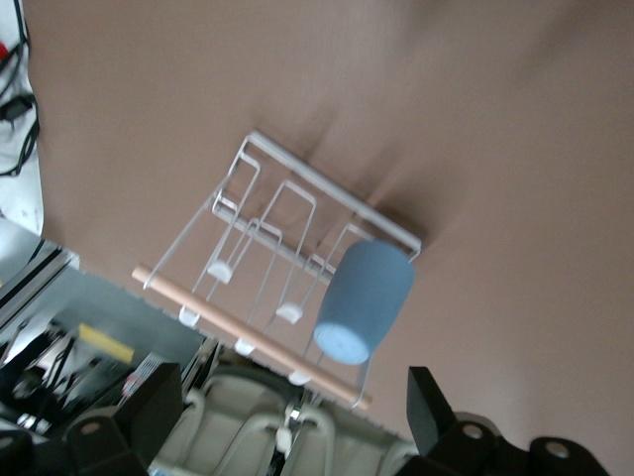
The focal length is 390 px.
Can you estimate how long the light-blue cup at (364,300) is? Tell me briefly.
Measured end to end, the light-blue cup at (364,300) is approximately 119 mm.
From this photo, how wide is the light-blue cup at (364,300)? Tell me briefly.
The estimated width of the light-blue cup at (364,300) is 67 mm.
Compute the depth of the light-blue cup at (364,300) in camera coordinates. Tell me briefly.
The camera sees the light-blue cup at (364,300) at a depth of 331 mm.
